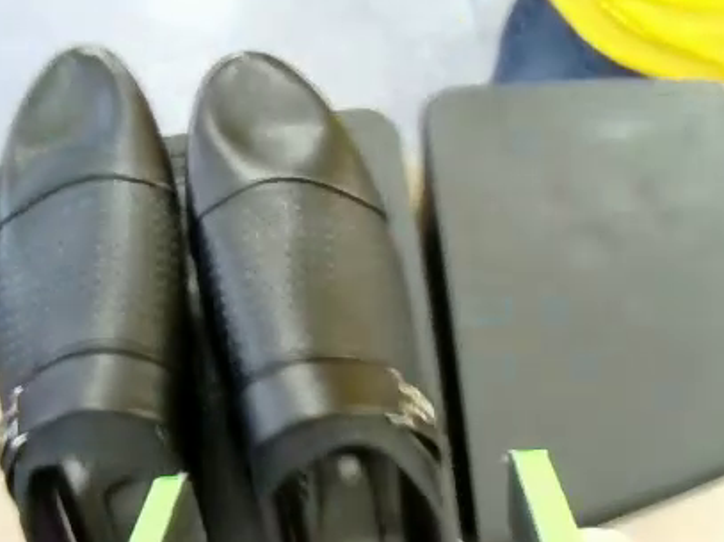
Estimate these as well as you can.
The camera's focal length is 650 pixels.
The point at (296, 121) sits 0.263 meters from the camera.
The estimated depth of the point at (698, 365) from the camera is 0.349 meters.
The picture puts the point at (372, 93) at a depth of 1.447 meters.
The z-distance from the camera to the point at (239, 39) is 1.439 meters.
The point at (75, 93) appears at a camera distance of 0.254 meters.
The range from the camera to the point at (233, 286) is 0.239 meters.
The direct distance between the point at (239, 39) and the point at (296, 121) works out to 1.296 meters.
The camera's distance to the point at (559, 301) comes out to 0.328 meters.
